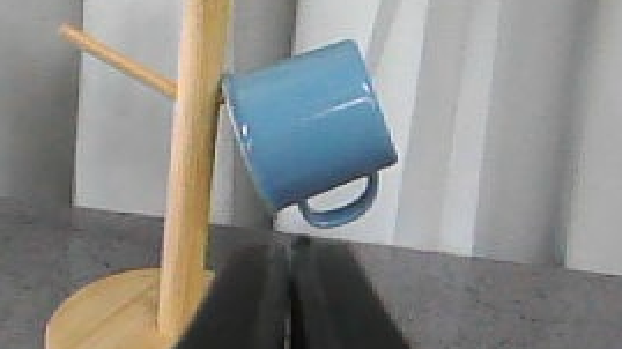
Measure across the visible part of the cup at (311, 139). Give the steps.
Real size ≈ 6.7 cm
Endpoints: (246, 162), (382, 116)
Apparent size = √((382 - 246)² + (162 - 116)²) = 144 px
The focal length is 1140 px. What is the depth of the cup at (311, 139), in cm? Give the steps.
Depth = focal length × real size / apparent size = 1140 × 6.7 / 144 = 53.0 cm
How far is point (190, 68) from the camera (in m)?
0.534
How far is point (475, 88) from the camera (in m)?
0.688
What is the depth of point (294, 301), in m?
0.099
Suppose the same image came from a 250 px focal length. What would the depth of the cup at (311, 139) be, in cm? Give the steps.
Depth = focal length × real size / apparent size = 250 × 6.7 / 144 = 11.6 cm
